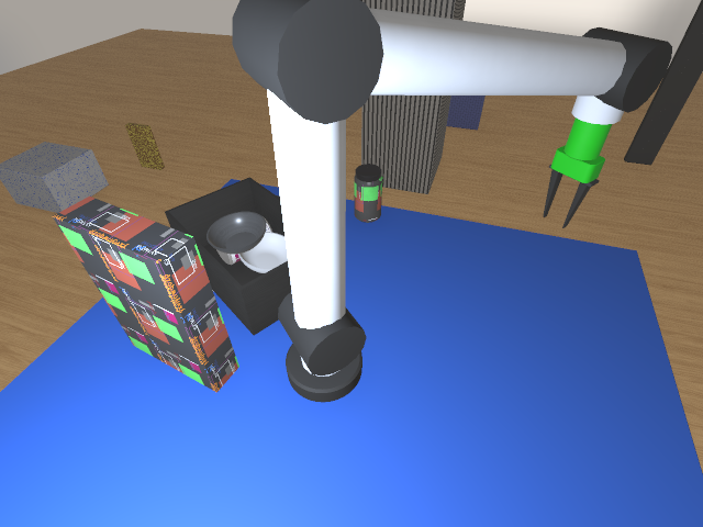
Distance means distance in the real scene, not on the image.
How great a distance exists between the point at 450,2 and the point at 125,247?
1781 millimetres

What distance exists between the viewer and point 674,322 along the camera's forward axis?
63.47 inches

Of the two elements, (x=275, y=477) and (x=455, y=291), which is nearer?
(x=275, y=477)

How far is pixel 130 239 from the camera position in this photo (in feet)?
1.574

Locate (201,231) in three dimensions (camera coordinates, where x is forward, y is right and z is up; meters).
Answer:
(0.883, -0.333, 0.072)

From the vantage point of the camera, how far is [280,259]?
83.8 cm

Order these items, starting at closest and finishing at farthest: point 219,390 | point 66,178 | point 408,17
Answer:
point 408,17
point 219,390
point 66,178

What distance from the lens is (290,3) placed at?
0.944 feet

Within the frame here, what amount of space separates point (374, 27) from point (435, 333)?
531 millimetres

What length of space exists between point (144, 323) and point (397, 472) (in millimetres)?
428

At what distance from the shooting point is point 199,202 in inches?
33.22

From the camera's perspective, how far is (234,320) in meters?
0.750

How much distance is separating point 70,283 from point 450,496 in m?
1.927

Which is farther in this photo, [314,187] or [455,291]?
[455,291]

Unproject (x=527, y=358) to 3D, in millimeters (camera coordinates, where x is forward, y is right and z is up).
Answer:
(679, 301, -162)

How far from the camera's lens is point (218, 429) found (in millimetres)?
593

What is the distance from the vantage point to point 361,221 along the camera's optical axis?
3.172ft
